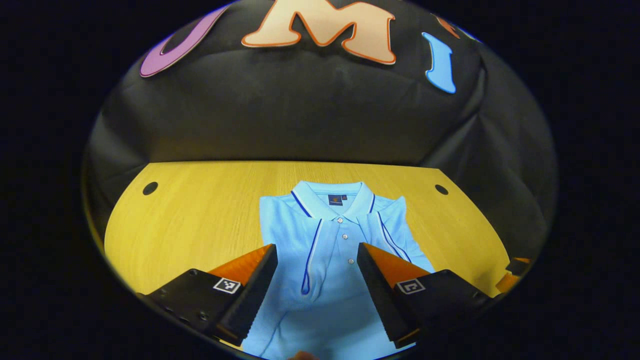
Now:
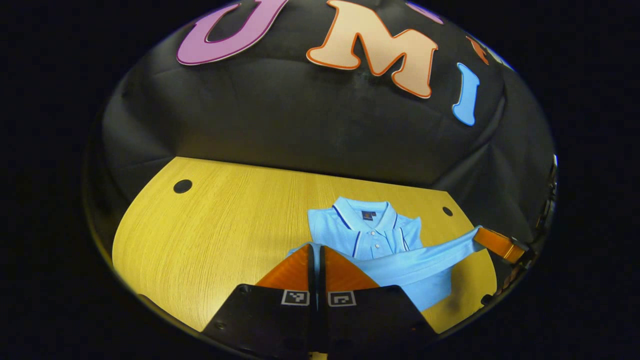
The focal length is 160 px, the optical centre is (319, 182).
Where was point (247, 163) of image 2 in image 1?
[208, 158]
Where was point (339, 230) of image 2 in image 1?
[295, 219]
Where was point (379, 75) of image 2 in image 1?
[325, 45]
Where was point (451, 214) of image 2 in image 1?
[446, 192]
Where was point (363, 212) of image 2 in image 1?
[330, 196]
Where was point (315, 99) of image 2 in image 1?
[259, 79]
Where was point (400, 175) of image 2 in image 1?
[378, 153]
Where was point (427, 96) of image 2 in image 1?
[391, 62]
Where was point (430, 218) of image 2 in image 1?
[420, 198]
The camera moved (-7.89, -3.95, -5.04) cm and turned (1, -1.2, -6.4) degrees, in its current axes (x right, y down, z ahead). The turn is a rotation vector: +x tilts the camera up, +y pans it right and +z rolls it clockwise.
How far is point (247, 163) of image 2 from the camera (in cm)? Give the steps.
In image 1: (208, 158)
Lens distortion: too large to triangulate
Estimated depth ≈ 40.3 cm
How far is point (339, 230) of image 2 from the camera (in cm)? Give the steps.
In image 1: (295, 219)
Lens distortion: too large to triangulate
Estimated depth ≈ 29.8 cm
